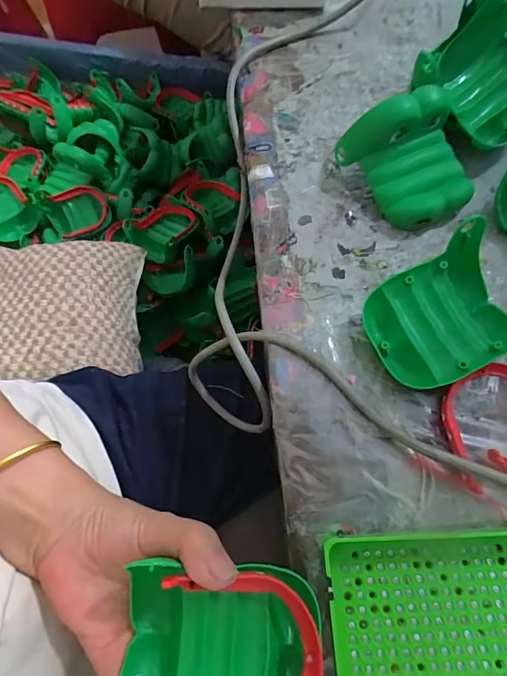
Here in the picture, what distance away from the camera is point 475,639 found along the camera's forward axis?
0.734ft

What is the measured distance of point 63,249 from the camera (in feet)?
1.641

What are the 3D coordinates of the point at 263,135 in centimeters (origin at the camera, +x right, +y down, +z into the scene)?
(0.9, -17.1, 34.6)

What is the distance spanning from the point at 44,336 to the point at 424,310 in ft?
1.305

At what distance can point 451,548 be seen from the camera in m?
0.239

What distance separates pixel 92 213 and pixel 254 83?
1.213ft

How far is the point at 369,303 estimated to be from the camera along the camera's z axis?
28.0 centimetres

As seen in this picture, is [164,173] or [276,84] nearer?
[276,84]

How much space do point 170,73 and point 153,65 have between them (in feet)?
0.103

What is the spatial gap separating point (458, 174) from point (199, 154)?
1.572 feet

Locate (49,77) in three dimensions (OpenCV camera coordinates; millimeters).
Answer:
(-391, -501, 784)

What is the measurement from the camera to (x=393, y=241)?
315 millimetres

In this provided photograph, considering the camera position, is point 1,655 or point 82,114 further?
point 82,114

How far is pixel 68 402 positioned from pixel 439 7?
20.13 inches

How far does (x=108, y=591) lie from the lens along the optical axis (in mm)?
225

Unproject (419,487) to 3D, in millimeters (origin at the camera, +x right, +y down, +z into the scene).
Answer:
(106, 95, 259)

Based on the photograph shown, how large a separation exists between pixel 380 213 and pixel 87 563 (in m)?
0.307

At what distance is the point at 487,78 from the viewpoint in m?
0.310

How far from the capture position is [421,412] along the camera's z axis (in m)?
0.273

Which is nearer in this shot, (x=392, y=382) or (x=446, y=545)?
(x=446, y=545)

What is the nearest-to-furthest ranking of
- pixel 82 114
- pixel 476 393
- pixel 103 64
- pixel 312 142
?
pixel 476 393 → pixel 312 142 → pixel 82 114 → pixel 103 64

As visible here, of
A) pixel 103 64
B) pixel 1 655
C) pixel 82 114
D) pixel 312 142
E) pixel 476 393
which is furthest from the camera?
pixel 103 64

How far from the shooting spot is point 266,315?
30.5cm
